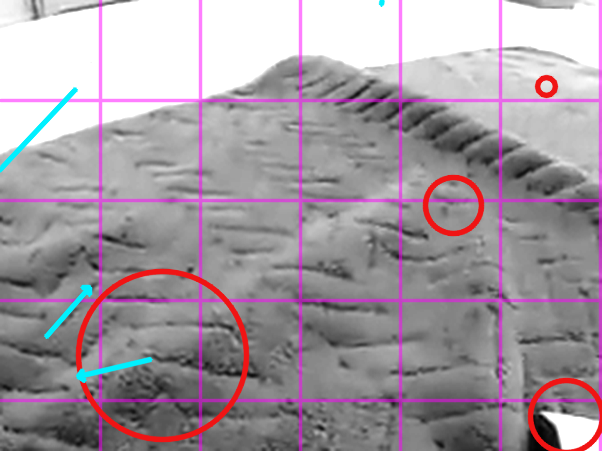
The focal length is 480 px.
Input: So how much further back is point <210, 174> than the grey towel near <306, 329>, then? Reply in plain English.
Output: My estimate is 0.085 m.
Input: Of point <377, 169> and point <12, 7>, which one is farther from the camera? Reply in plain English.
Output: It would be point <12, 7>.
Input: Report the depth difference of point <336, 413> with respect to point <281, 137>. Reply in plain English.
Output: -0.152 m.
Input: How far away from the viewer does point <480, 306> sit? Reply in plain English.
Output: 0.160 m from the camera.
